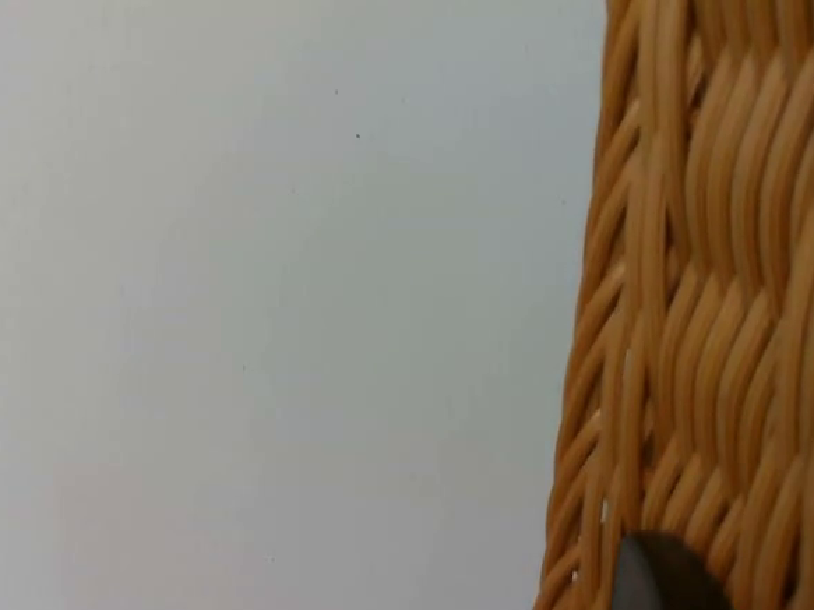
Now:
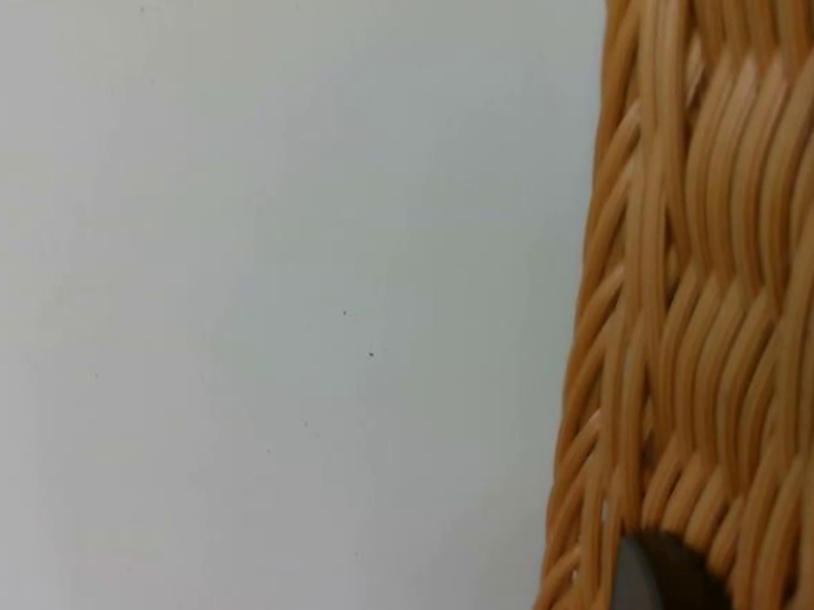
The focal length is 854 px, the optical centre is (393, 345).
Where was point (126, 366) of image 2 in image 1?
[139, 122]
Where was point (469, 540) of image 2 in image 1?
[438, 353]
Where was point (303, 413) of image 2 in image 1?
[293, 199]
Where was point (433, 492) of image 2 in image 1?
[407, 299]
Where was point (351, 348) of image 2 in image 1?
[340, 147]
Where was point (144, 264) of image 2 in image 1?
[163, 34]
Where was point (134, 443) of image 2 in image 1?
[139, 195]
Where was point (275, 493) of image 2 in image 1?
[262, 269]
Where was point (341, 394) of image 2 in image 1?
[328, 188]
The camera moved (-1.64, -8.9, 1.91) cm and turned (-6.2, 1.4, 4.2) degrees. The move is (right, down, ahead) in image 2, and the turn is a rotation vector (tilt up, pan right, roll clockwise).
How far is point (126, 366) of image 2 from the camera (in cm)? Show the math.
Match in image 1: (139, 122)
Lens distortion: small
Corrected for the turn = (139, 122) rotated by (6.2, -1.4, -4.2) degrees = (87, 39)
Disparity in y = 39 - 366 = -327 px
Pixels from centre = 39 - 345 = -306 px
Depth = (focal length × move down - pixels from centre × move ahead) / disparity = (854 × (-8.9) - (-306) × 1.91) / (-327) = (-7600.6 - (-584.46)) / (-327) = -7016.14 / (-327) = 21.5 cm
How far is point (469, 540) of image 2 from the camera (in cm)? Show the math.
Match in image 1: (438, 353)
Lens distortion: small
Corrected for the turn = (438, 353) rotated by (6.2, -1.4, -4.2) degrees = (414, 258)
Disparity in y = 258 - 540 = -282 px
Pixels from centre = 258 - 345 = -87 px
Depth = (focal length × move down - pixels from centre × move ahead) / disparity = (854 × (-8.9) - (-87) × 1.91) / (-282) = (-7600.6 - (-166.17)) / (-282) = -7434.43 / (-282) = 26.4 cm
